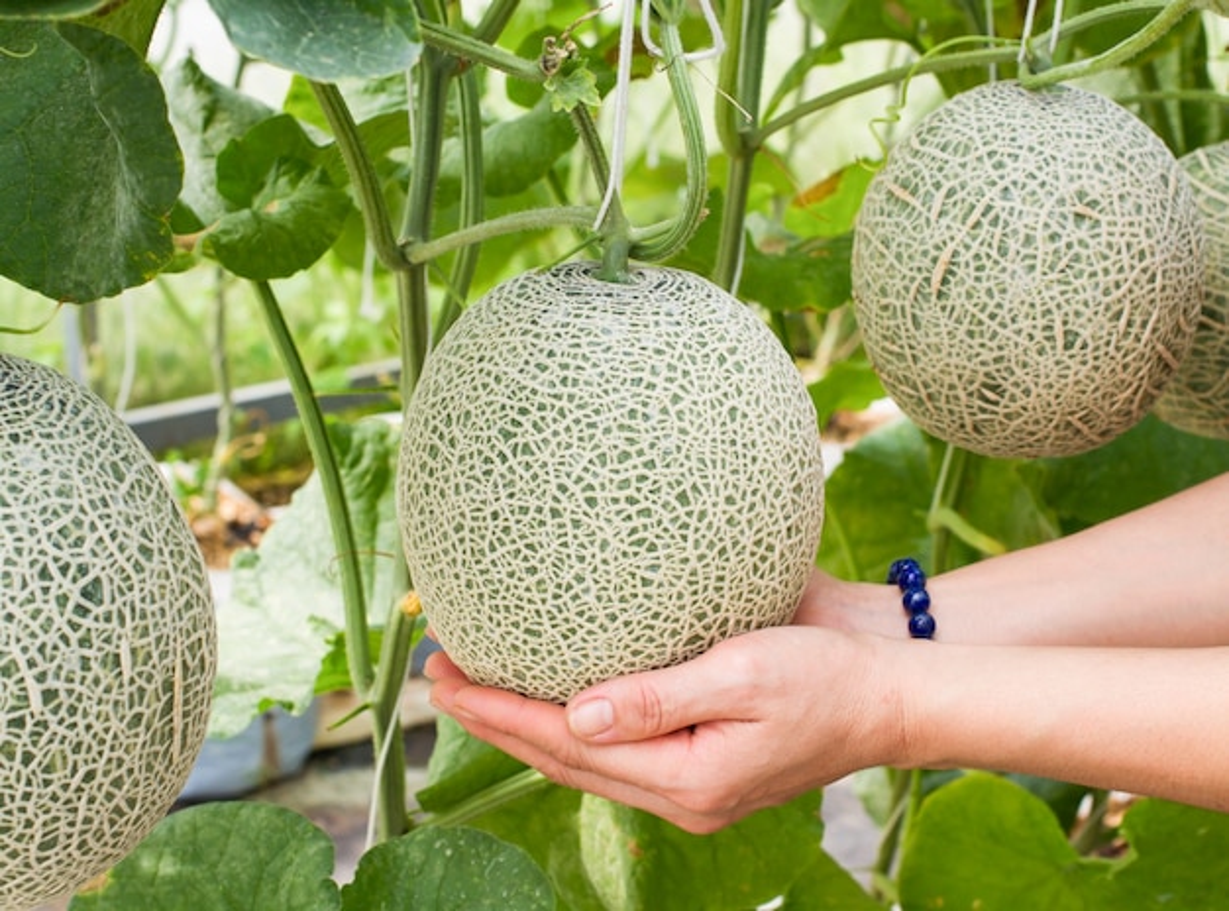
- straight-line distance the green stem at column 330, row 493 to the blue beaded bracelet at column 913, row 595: 0.241 m
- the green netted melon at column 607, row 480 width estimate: 0.147 m
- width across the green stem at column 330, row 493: 0.008 m
